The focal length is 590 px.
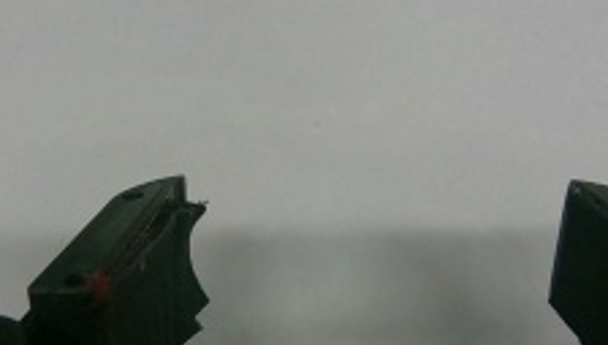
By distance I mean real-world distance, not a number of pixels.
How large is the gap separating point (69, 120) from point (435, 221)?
9.6 centimetres

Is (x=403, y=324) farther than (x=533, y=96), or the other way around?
(x=533, y=96)

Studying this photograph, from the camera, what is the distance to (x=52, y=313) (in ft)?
0.213

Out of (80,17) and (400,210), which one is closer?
(400,210)

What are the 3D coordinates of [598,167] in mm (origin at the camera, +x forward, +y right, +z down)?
(141, 72, -1)

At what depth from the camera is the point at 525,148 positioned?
0.476 feet

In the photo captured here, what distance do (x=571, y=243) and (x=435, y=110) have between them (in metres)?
0.068

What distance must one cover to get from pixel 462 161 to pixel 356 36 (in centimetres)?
5.1

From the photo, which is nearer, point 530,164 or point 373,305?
point 373,305

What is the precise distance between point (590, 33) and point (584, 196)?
10.0cm

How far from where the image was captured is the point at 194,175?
14.3cm

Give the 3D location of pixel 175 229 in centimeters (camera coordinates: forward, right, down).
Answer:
(8.7, -1.9, 0.9)

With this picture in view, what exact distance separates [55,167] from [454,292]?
0.323 feet

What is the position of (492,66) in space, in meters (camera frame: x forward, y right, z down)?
(0.163, 0.052, -0.029)

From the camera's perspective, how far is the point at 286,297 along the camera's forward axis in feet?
0.405

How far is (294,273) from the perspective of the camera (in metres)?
0.127

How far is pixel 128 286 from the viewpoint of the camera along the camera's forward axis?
7.2 centimetres

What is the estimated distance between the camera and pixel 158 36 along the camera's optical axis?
17.2cm

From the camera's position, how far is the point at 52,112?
0.511 feet

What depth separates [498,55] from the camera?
0.165 m

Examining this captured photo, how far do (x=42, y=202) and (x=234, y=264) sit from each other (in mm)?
49

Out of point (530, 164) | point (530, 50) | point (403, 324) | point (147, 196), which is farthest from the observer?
point (530, 50)

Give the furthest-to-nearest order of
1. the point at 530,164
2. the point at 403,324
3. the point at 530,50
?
the point at 530,50, the point at 530,164, the point at 403,324
